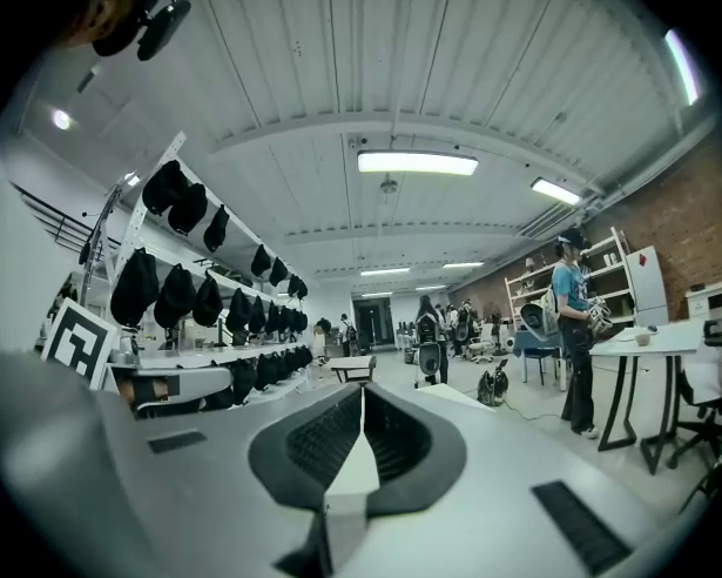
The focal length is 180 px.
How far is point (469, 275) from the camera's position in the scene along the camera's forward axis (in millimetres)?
5034

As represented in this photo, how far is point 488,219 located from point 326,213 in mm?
3087

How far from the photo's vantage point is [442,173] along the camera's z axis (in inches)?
76.57

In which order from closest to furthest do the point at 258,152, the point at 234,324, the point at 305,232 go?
the point at 234,324 < the point at 258,152 < the point at 305,232

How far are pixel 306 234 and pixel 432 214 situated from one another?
2250 millimetres

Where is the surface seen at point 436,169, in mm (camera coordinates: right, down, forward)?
(743, -1195, 1506)

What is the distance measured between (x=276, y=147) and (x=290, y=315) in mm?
1709

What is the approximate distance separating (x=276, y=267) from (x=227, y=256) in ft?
1.622

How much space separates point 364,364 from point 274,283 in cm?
164.3

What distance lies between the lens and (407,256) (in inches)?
178.18

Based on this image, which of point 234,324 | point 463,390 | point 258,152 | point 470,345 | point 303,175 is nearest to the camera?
point 234,324

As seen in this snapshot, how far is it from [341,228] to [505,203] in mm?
3002

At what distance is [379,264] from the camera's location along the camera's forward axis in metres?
4.825

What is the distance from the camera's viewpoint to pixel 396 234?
10.091ft

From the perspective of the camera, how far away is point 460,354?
13.978ft

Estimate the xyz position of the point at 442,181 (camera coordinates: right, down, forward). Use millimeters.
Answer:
(1095, -1471, 2087)

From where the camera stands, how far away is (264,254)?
48.85 inches

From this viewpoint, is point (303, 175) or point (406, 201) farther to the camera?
point (406, 201)

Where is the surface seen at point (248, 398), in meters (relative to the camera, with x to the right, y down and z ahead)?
(-0.848, 0.816, 1.067)

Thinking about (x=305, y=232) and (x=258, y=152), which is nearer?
(x=258, y=152)

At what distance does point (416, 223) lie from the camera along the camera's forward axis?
3112 millimetres

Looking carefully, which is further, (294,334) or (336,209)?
(336,209)

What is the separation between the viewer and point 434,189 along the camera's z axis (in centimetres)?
225.0
